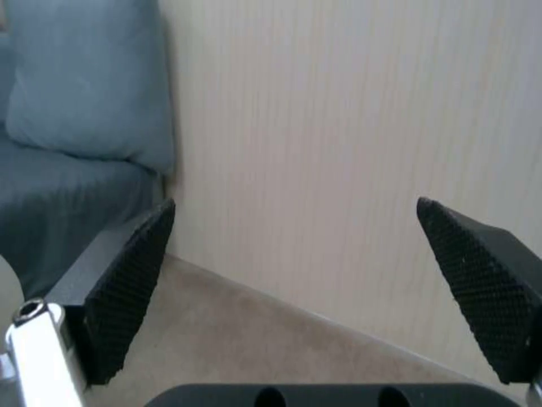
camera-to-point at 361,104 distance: 0.67 metres
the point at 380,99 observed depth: 0.65 metres
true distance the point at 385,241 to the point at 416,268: 0.09 metres
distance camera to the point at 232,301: 0.89 metres
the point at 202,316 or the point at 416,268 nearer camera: The point at 416,268
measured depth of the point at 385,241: 0.72 metres
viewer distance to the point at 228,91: 0.82 metres
